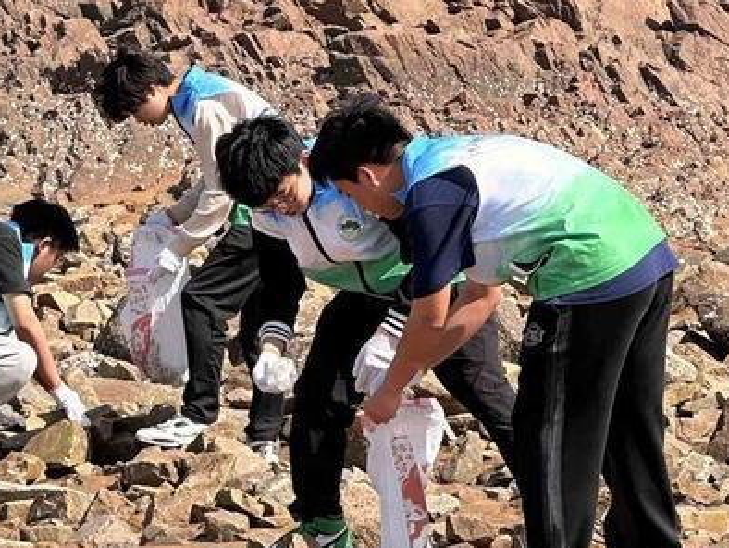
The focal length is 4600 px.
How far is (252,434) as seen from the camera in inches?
677

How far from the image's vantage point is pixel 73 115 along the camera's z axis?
33.4 metres

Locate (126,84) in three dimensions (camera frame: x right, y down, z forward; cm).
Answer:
(-88, -70, 1706)

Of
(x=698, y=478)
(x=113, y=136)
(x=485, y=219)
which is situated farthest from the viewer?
(x=113, y=136)

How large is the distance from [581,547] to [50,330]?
10.3 m

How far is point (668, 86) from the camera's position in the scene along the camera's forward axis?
37305mm

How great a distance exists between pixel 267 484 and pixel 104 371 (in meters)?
4.06

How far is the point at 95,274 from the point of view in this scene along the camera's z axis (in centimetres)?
2547

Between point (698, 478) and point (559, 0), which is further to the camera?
point (559, 0)

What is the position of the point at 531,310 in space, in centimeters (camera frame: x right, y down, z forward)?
(45, 10, 1227)

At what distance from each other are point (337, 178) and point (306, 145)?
174 centimetres

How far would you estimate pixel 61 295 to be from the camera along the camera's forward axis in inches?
920

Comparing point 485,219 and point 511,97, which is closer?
point 485,219

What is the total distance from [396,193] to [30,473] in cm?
515

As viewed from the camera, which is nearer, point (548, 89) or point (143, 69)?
point (143, 69)

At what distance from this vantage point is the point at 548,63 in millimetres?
36384

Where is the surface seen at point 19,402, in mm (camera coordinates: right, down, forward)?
(-1446, 539, 19238)

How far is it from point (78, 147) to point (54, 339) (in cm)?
1100

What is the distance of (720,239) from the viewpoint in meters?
32.0

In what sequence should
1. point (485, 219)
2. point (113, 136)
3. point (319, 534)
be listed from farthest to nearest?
point (113, 136), point (319, 534), point (485, 219)

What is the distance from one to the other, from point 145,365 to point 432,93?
16736 mm

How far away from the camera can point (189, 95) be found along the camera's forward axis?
17.3m

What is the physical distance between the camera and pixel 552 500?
1215cm
